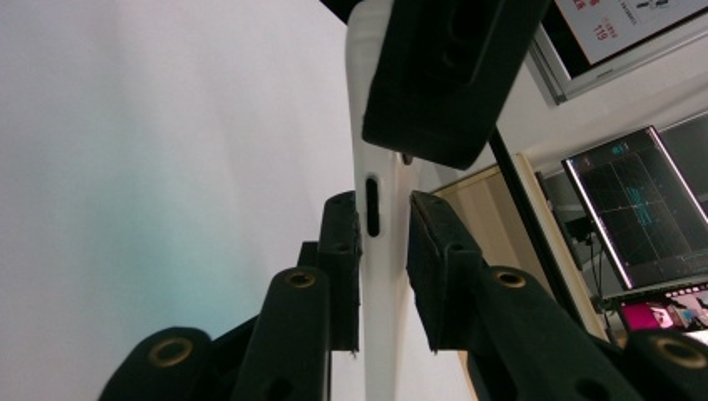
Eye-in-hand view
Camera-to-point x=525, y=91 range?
132.9 centimetres

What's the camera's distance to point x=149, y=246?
17.3 centimetres

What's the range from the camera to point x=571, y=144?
144.8 centimetres

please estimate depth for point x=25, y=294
12.9 centimetres

